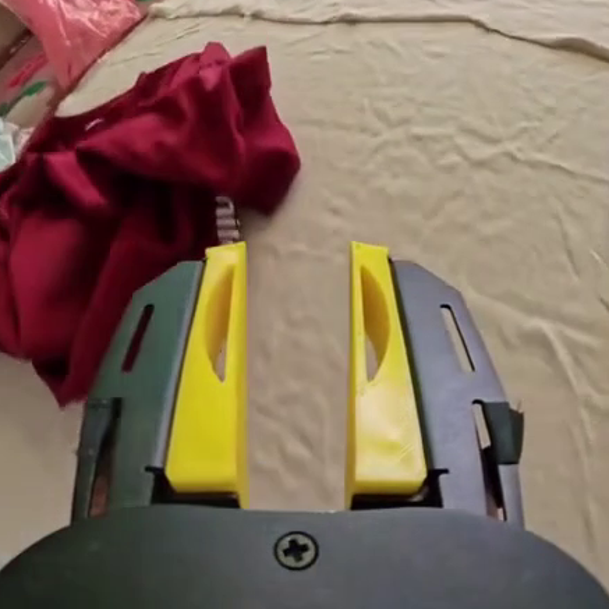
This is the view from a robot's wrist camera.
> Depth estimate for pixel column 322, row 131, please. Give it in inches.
approx. 12.0 inches
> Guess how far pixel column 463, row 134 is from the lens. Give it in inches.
approx. 10.4 inches
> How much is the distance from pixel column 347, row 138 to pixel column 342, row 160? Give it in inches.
approx. 0.9 inches
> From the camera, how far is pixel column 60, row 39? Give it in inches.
approx. 22.9 inches
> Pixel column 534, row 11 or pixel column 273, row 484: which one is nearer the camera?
pixel column 273, row 484
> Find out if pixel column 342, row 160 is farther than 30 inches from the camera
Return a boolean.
false
